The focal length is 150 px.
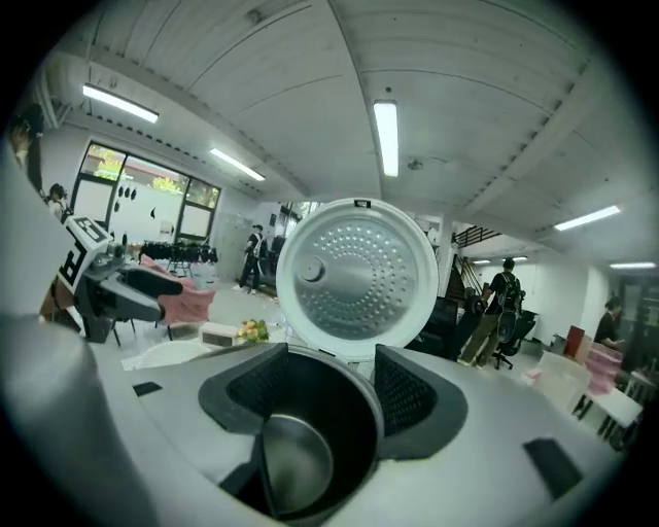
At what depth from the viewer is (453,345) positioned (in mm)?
1116

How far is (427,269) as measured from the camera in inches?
7.91

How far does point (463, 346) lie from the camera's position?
1.045m

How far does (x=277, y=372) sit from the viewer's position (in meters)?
0.079

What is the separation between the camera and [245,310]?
248.5 centimetres

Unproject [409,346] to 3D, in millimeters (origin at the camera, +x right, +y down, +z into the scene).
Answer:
(821, 807, 1411)

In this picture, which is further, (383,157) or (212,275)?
(212,275)

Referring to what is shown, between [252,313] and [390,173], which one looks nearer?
[390,173]

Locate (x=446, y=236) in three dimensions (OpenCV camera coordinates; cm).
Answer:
(245.1, -68.2, 279.3)

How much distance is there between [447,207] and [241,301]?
4763mm

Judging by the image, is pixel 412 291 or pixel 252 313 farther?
pixel 252 313

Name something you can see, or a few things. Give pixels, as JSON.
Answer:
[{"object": "pot", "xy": [293, 464]}]

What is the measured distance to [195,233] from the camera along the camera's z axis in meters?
3.234

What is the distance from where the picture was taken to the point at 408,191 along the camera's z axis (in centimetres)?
284.9

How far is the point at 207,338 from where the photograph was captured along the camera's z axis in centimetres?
41.9

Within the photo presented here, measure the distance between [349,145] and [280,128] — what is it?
104.0 centimetres

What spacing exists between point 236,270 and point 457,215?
5.672 m

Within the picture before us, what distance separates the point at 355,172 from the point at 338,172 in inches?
14.21
